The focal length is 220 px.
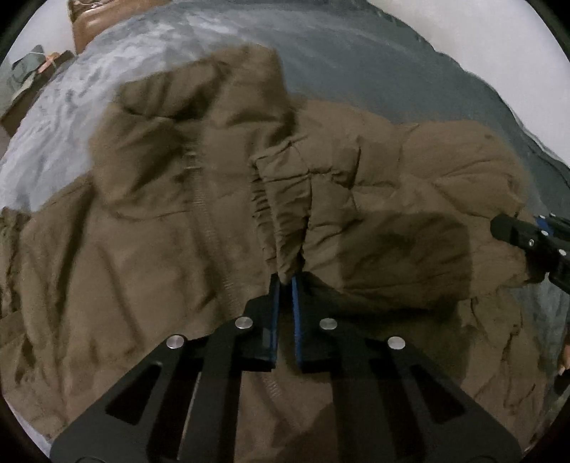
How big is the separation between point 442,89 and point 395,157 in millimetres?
524

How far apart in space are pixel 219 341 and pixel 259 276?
0.260 feet

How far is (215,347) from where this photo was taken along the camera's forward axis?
0.209 feet

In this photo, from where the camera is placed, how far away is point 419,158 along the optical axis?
18.3cm

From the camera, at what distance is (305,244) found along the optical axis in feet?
0.469

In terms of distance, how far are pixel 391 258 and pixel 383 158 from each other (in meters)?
0.094

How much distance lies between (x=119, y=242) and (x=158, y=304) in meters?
0.063

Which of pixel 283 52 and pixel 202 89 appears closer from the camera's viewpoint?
pixel 202 89

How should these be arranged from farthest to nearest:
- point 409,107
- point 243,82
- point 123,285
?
point 409,107, point 243,82, point 123,285

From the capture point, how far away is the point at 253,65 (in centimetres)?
19.1

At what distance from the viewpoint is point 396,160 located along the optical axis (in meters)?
0.183

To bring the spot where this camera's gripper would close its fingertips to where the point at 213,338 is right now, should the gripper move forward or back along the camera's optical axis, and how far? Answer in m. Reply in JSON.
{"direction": "back", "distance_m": 0.062}

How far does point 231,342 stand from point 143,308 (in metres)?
0.104

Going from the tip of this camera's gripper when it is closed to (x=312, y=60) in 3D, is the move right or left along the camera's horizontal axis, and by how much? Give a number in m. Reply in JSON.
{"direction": "right", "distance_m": 0.055}

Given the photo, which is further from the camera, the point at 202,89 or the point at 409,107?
the point at 409,107

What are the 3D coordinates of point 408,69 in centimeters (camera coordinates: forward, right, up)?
(41.5, 33.6, 44.5)

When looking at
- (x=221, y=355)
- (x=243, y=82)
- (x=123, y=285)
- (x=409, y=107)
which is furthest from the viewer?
(x=409, y=107)

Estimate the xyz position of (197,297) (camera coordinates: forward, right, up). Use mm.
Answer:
(135, -62, -47)

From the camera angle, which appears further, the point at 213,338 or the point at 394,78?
the point at 394,78

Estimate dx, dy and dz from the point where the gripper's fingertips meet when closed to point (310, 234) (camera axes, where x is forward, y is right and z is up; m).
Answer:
(0.014, 0.015, 0.031)

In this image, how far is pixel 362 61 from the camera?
1.296ft

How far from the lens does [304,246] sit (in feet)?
0.468

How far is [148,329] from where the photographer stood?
121mm

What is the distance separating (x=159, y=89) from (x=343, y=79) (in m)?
0.336

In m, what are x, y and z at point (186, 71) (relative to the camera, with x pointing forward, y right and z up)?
(0.184, -0.117, 0.184)

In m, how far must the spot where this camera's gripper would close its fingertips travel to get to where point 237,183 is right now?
0.086

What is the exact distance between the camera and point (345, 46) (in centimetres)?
43.1
